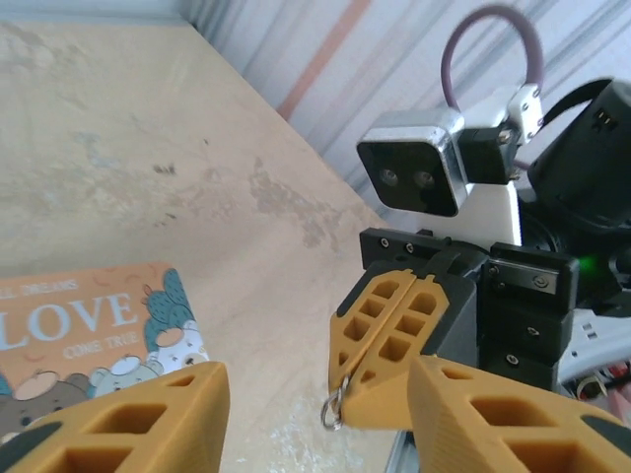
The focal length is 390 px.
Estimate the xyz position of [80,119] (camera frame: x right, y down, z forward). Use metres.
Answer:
(-0.277, -0.137, 0.456)

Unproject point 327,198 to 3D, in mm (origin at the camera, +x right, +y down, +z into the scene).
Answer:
(28, -62, 670)

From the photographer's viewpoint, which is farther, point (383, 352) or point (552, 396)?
point (383, 352)

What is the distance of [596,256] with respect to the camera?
23.2cm

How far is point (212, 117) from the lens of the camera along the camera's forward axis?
2.006 feet

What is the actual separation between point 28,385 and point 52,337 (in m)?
0.031

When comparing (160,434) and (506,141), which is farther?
(506,141)

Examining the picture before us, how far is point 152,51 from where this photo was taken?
619 mm

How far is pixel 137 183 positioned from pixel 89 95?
14.7 cm

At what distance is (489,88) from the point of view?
0.631 metres

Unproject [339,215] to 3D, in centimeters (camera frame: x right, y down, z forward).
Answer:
(4.8, -3.2, 66.2)

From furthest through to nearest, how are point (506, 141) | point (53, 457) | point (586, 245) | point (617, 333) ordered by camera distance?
point (617, 333) > point (586, 245) > point (506, 141) > point (53, 457)

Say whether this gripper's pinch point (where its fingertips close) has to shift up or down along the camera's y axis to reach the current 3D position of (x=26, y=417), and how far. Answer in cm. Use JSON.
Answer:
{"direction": "down", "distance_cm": 7.0}

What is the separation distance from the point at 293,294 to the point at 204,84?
0.402 meters

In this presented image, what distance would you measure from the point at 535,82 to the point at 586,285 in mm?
143

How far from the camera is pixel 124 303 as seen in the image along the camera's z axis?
286mm

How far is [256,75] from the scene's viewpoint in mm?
804

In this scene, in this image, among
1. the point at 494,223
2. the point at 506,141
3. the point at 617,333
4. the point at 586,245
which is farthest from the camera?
the point at 617,333

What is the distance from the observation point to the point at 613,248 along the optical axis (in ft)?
0.741

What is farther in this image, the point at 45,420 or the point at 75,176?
the point at 75,176

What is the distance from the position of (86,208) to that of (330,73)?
1.705 feet

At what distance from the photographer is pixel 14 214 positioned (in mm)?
349

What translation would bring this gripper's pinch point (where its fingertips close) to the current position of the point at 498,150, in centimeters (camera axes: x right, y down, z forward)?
(7.0, -6.6, 5.1)

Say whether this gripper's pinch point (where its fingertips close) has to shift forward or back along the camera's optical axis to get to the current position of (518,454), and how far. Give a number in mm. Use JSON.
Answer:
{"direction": "back", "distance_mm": 37}

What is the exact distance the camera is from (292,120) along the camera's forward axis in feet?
2.661

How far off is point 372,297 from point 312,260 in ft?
1.252

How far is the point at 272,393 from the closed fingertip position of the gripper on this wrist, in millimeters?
332
